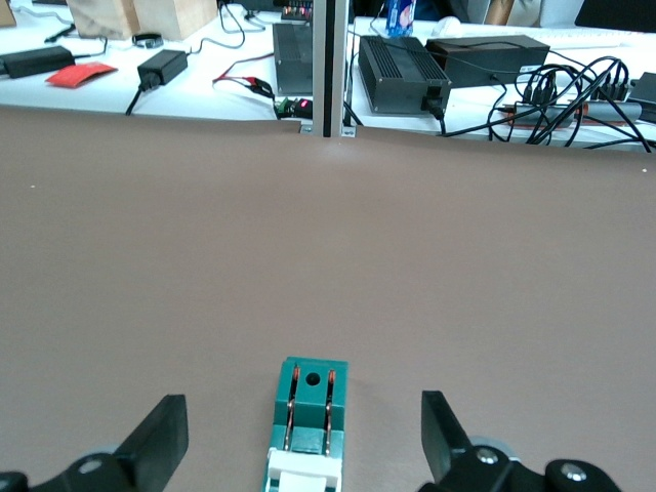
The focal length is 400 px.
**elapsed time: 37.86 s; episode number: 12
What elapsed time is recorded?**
37.86 s

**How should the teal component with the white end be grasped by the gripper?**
It should be gripped gently by its two opposite long sides, keeping clear of the metal strips on its top.

**Determine whether the point at (311, 411) is positioned at a distance of less than 4 in from the camera.**
nope

**Distance of the point at (321, 216) relative to the point at (311, 411), in inches? Tell me briefly.**
I get 9.4 in.

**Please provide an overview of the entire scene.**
A teal component with a white end lies on a plain brownish surface between two black gripper fingers. Beyond the surface, a white tabletop holds black power adapters, box-shaped electronic devices and tangled cables. A vertical metal post stands in front of that tabletop.

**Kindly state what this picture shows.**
The picture shows two black gripper fingers near a teal and white component on a brownish surface, with electronic equipment and cables on a white table in the background.

